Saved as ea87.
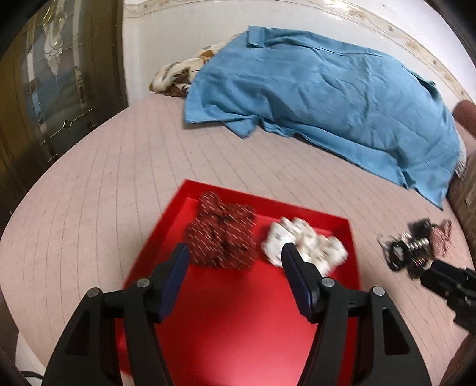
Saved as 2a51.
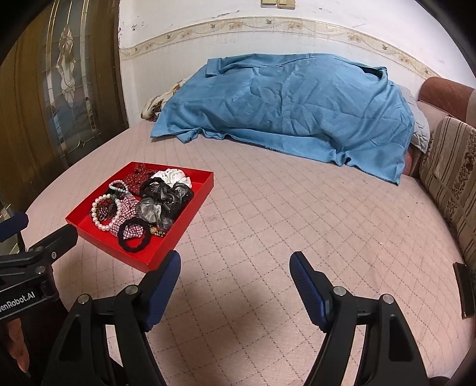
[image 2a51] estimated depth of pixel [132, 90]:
37.5 inches
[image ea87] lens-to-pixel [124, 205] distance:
9.3 inches
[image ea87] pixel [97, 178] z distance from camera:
10.6 inches
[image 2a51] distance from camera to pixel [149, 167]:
15.8 inches
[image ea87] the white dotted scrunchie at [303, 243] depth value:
7.6 inches
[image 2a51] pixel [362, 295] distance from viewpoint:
7.5 inches
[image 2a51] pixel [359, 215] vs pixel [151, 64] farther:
pixel [151, 64]
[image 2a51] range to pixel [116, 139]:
26.5 inches
